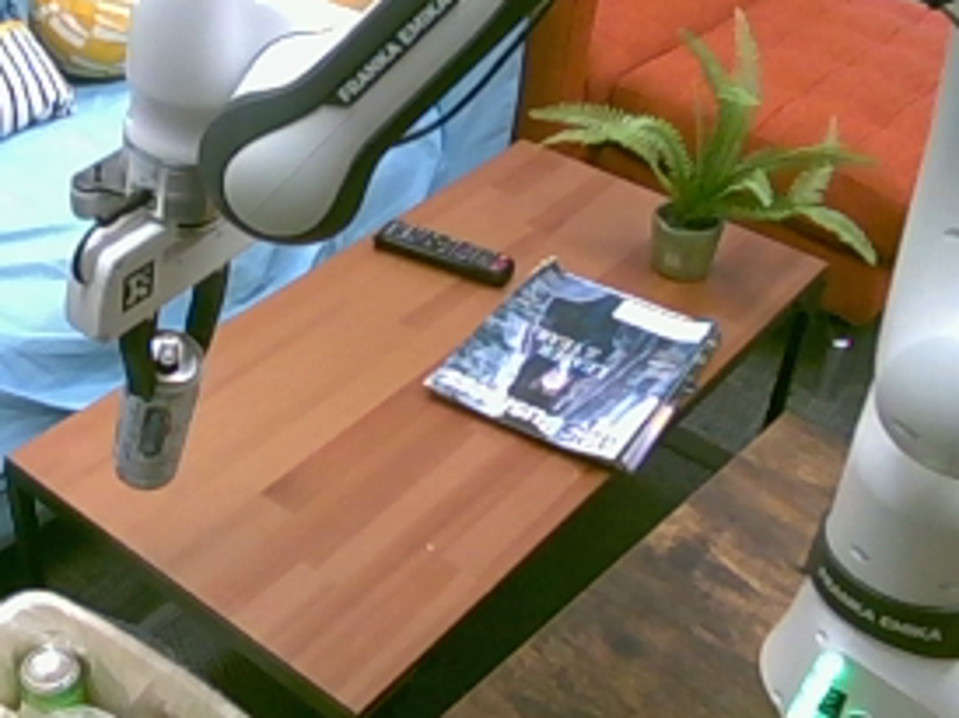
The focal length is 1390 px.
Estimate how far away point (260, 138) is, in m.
0.782
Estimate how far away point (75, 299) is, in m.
0.932
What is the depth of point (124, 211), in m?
0.913
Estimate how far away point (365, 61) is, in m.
0.750
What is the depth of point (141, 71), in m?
0.874
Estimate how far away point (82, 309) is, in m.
0.931
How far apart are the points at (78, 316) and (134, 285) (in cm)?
4.3
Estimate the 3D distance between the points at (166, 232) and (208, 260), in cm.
7.1
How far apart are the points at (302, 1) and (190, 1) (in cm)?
7.2
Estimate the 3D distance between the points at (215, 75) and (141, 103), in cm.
5.7
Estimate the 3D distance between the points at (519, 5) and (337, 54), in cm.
10.1
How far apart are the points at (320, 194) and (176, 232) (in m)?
0.186
